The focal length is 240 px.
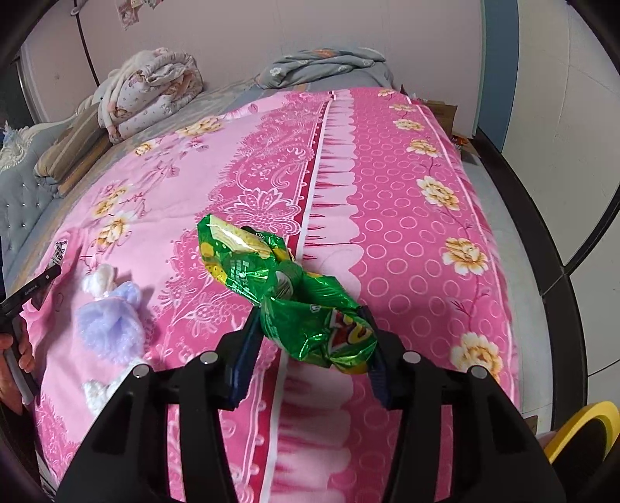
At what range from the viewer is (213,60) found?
109.0 cm

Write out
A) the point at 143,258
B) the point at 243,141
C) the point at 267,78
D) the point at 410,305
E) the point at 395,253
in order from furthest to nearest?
the point at 267,78, the point at 243,141, the point at 143,258, the point at 395,253, the point at 410,305

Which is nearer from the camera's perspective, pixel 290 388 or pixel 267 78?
pixel 290 388

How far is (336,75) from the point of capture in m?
0.782

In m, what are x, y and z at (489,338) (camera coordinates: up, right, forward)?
(-0.065, 0.131, 0.131)

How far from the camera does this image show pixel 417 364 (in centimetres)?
6.8

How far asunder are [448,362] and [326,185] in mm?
198

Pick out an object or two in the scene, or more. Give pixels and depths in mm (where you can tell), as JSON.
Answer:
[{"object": "yellow-rimmed bin", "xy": [581, 433]}, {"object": "bedspread", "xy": [407, 240], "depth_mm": 184}, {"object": "crumpled green chip bag", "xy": [279, 286], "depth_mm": 104}]

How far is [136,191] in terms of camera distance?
34.2 centimetres

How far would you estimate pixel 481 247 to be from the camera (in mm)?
181

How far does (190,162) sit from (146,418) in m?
0.402

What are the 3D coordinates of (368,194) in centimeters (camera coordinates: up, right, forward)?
(5.5, 5.5, 22.4)

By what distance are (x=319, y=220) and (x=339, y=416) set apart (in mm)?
157

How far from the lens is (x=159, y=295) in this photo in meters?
0.188

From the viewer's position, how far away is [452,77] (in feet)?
3.069

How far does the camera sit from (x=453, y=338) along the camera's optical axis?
133mm

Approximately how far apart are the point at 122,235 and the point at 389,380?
36.0 centimetres

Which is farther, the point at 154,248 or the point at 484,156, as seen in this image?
the point at 484,156
